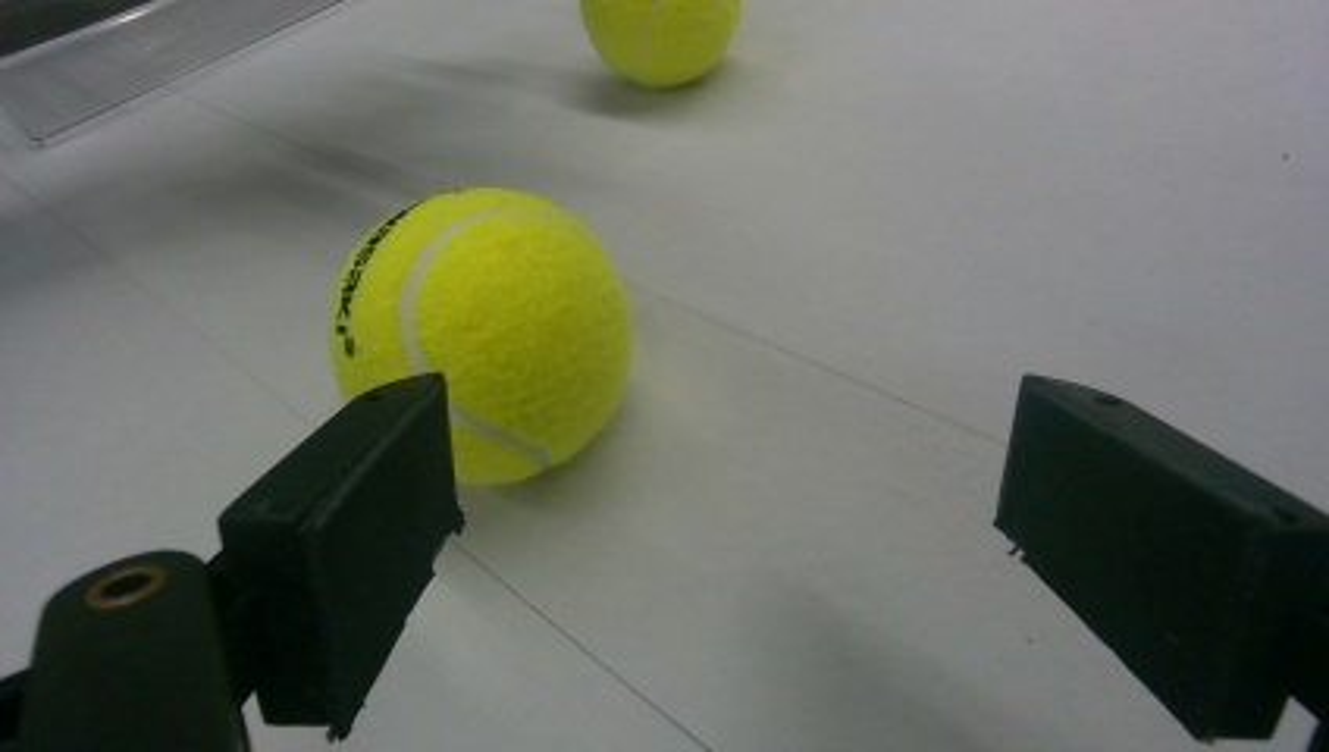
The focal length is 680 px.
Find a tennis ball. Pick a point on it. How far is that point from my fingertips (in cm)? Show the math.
Where the fingertips would meet: pixel (717, 415), depth ~ 11.2 cm
Tennis ball: pixel (481, 296), depth ~ 13.1 cm
Forward = object depth - fingertip depth = 13.1 - 11.2 = 1.9 cm
Right of the fingertips ~ -4.4 cm
Down from the fingertips ~ -2.2 cm
Distance = sqrt(forward**2 + right**2 + down**2) = sqrt(1.9**2 + (-4.4)**2 + (-2.2)**2) = 5.3 cm
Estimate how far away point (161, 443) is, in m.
0.199
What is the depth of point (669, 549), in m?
0.153
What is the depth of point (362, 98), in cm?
34.1
